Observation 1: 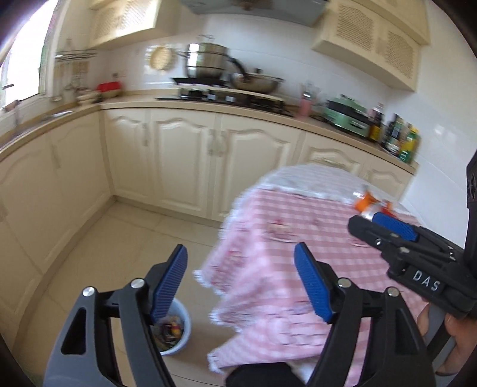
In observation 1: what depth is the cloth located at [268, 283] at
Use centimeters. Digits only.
22.1
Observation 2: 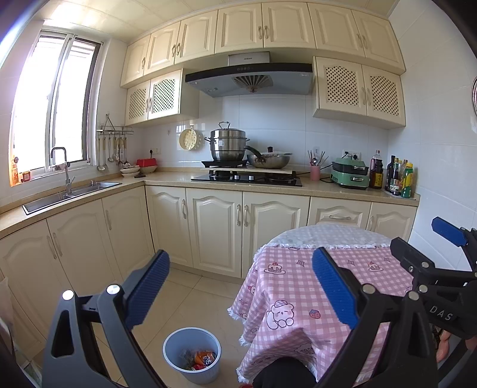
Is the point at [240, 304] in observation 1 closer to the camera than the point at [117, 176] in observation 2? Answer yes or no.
yes
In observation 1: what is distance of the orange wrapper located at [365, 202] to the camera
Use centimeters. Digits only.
33.3
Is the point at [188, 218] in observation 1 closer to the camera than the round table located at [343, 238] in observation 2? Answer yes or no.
no
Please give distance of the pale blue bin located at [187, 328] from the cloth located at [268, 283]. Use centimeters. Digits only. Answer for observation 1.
46.1
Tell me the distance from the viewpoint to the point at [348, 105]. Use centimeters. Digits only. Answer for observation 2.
102.2
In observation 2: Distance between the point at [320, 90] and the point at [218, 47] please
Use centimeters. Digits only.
83.6
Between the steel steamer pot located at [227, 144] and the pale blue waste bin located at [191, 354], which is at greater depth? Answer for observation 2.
steel steamer pot
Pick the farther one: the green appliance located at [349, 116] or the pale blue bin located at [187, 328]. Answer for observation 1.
green appliance
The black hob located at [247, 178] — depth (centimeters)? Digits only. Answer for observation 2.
125.0
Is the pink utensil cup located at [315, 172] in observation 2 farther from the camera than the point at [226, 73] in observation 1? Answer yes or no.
yes
